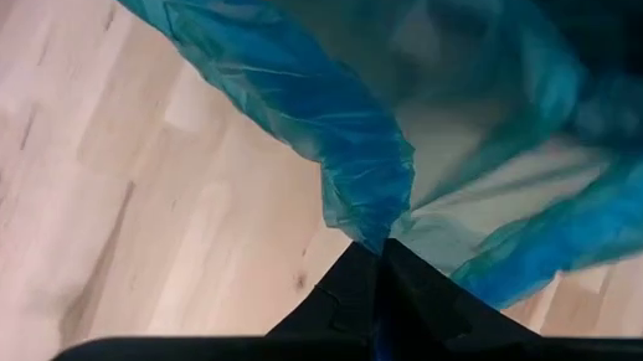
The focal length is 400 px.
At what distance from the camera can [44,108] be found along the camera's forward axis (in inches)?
11.20

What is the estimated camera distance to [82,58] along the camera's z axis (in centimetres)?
28.7

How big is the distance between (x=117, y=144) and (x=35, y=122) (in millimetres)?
54

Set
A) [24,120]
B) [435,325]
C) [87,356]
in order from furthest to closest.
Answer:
[24,120], [435,325], [87,356]

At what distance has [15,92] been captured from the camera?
28.2cm

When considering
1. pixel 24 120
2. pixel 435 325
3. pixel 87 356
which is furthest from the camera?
pixel 24 120

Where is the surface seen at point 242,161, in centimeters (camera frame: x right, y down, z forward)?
(-5.8, -1.4, 30.4)

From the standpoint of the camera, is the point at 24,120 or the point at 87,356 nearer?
the point at 87,356

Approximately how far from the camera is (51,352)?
0.29m

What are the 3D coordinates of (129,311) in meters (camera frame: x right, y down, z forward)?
(-0.138, 0.095, 0.295)

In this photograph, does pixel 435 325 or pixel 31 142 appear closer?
pixel 435 325

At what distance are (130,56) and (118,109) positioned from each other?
0.04 meters

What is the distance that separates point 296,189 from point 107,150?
0.14 metres

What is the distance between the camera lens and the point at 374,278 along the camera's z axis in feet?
0.26

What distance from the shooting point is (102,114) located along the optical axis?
0.29 meters

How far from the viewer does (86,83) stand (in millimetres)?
288

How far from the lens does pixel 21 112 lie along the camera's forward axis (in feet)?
0.93

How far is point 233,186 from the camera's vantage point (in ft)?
0.99

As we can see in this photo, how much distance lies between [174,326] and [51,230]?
4.26 inches

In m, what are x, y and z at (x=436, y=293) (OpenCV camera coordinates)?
(0.021, 0.021, 0.072)

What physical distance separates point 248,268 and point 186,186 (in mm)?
76

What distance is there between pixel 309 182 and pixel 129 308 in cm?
15.8

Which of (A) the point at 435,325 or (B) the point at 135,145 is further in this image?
(B) the point at 135,145
